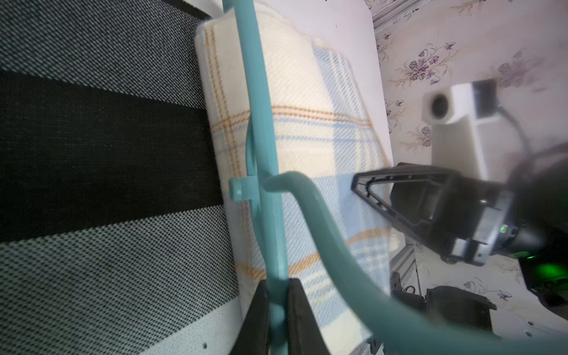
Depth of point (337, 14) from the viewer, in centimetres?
42.9 centimetres
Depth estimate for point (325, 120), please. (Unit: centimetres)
16.8 centimetres
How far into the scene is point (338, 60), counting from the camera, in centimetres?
20.1 centimetres
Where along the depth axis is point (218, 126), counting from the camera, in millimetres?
147 millimetres
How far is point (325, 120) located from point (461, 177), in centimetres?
12.7 centimetres
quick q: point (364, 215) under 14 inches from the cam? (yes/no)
yes
